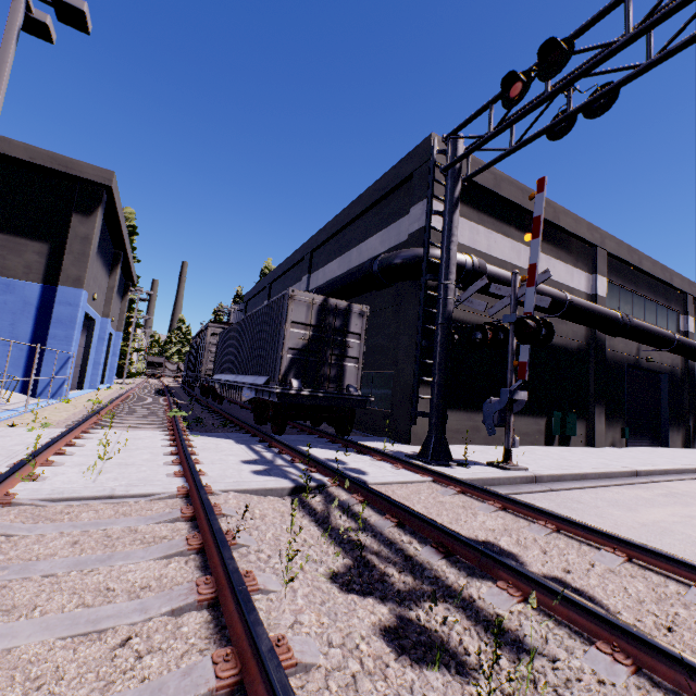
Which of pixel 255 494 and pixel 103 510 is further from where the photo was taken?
pixel 255 494

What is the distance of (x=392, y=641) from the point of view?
245cm

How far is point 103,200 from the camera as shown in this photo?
1686 centimetres

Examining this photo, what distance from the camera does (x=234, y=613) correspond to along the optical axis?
2297 millimetres

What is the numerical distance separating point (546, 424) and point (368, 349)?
842cm

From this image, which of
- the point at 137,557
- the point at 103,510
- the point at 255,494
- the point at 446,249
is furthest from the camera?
the point at 446,249

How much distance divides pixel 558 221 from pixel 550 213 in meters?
0.61

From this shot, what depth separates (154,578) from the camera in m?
2.81

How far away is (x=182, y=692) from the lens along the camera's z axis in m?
1.77

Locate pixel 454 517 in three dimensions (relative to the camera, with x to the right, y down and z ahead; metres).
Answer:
(1.51, 2.41, 4.97)

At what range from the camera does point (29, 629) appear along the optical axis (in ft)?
7.00

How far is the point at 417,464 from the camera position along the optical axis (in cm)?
727

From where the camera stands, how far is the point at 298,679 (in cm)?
198

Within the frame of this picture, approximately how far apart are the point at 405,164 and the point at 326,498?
12915 mm

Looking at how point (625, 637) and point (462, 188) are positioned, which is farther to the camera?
point (462, 188)

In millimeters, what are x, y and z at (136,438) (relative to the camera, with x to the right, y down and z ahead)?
(-4827, 2072, 7941)

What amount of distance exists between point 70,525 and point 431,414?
7.26 metres

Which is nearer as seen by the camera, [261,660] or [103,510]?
[261,660]

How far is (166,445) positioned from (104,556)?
15.7 ft

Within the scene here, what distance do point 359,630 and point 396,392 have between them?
9834mm

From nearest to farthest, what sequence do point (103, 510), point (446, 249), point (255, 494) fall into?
1. point (103, 510)
2. point (255, 494)
3. point (446, 249)

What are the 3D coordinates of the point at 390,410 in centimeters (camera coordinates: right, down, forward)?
(156, 227, 1262)

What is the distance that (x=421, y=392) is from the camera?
11531mm
